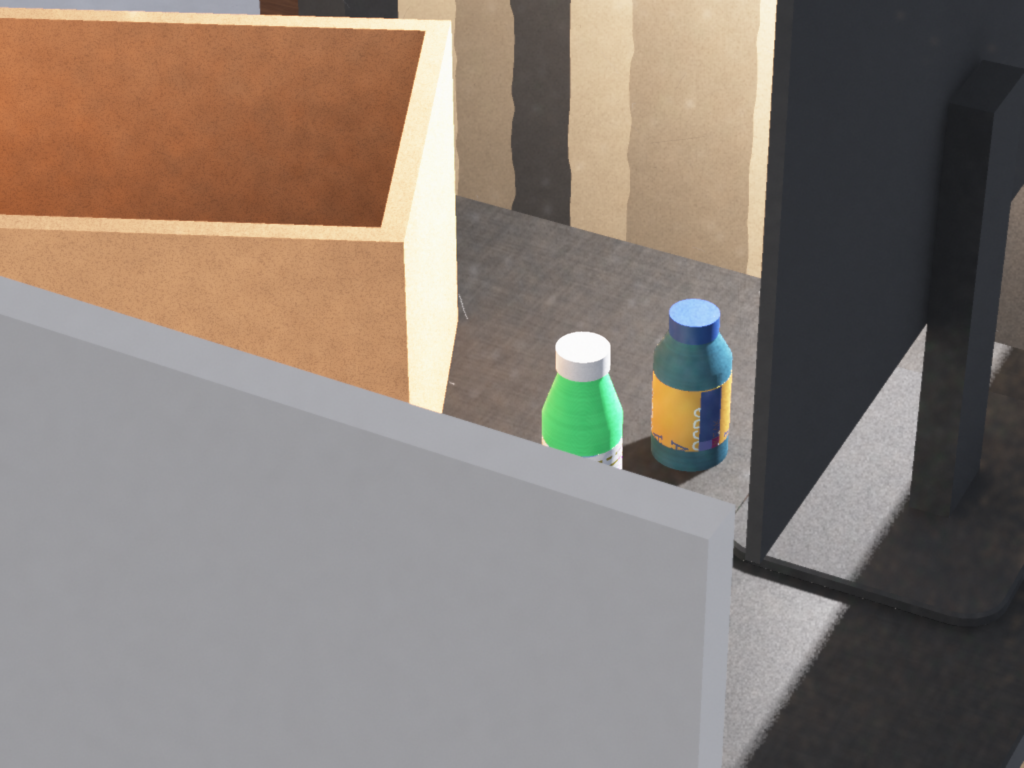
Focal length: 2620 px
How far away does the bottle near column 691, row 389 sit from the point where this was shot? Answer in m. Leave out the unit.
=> 1.56
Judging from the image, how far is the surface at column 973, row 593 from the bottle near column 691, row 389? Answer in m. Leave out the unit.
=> 0.21
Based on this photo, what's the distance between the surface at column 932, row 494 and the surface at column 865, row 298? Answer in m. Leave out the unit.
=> 0.22
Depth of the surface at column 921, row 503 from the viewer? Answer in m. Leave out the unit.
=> 1.54
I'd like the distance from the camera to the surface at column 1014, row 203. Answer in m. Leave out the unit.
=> 1.92
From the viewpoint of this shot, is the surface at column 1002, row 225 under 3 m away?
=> Yes.
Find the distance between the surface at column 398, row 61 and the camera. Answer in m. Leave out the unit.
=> 1.61
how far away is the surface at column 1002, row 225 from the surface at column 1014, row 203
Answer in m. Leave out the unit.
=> 0.46
